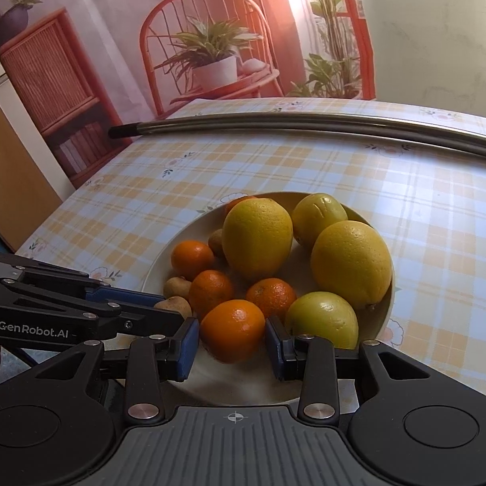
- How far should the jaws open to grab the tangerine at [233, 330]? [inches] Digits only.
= 1.3
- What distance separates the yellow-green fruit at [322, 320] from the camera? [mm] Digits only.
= 155
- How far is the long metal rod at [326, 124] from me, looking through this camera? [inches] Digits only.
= 14.7
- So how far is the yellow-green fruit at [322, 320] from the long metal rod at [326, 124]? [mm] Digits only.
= 317
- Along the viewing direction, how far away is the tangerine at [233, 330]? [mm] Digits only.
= 142
